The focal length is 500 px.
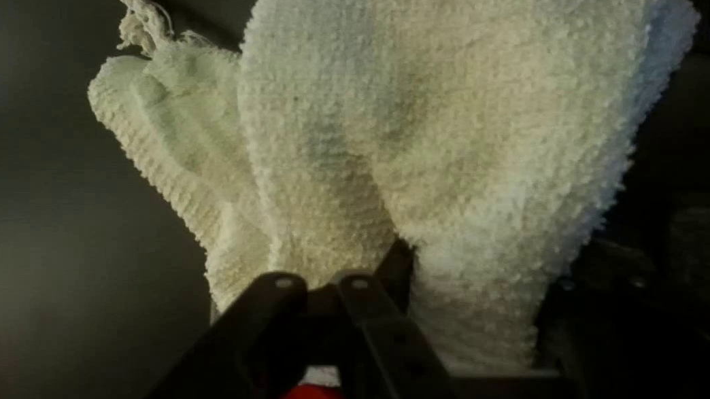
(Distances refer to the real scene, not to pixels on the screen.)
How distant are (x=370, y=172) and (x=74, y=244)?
25.4 centimetres

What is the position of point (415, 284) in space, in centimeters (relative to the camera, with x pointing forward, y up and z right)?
(13.7, -2.3, 1.6)

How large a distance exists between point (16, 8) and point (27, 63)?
1.36 inches

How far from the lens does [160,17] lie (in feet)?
0.819

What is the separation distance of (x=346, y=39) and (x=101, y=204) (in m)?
0.226

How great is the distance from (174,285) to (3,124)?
0.179 m

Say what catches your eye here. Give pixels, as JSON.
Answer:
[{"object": "white cloth", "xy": [443, 112]}, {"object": "frayed thread", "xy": [138, 14]}]

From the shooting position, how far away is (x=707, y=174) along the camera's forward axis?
162 millimetres

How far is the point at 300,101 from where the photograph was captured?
145 millimetres

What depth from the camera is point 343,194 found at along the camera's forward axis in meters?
0.152

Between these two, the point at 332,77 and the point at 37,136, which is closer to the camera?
the point at 332,77

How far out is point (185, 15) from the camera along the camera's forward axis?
24.8 centimetres

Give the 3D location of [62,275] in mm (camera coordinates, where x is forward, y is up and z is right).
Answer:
(331, -51, -197)

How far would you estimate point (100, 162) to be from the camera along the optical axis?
29.6 centimetres

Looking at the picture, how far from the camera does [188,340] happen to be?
0.935 feet

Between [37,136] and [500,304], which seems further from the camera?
[37,136]

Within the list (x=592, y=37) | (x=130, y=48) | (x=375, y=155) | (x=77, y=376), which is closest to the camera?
(x=592, y=37)

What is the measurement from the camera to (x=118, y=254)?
302 millimetres
